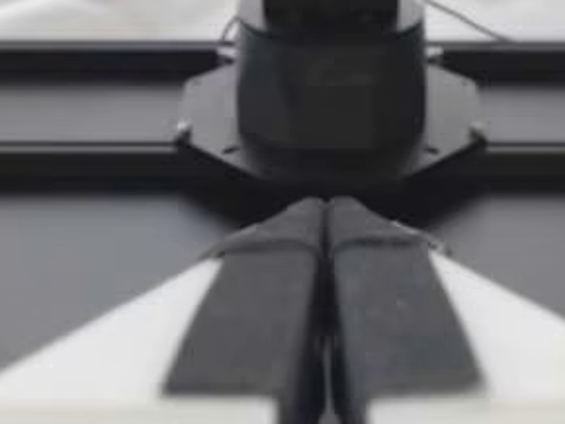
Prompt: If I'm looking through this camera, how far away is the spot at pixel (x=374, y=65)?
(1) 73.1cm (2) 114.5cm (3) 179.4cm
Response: (1) 73.1cm

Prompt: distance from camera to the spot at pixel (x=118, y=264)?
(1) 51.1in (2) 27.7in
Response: (2) 27.7in

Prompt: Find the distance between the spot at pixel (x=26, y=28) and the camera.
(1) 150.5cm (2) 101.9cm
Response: (2) 101.9cm

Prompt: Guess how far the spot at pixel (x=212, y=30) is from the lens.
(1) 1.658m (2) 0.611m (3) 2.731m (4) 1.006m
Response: (4) 1.006m

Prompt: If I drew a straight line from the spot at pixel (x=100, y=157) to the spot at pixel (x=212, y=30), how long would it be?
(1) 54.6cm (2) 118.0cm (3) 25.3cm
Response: (3) 25.3cm

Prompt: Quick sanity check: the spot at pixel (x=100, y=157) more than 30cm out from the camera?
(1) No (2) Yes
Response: (2) Yes

